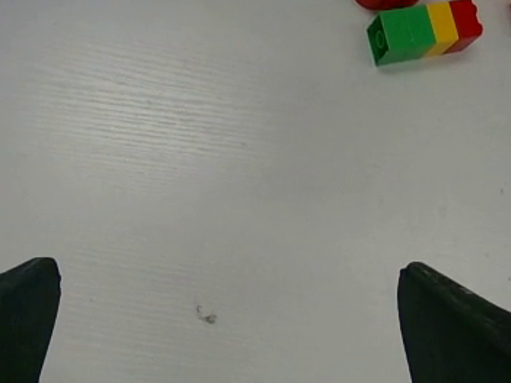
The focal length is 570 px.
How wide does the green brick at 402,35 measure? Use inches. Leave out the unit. 1.8
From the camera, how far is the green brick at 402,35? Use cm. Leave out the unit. 42.3
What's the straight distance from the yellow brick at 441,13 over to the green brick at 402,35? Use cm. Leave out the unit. 3.8
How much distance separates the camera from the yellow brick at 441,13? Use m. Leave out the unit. 0.430
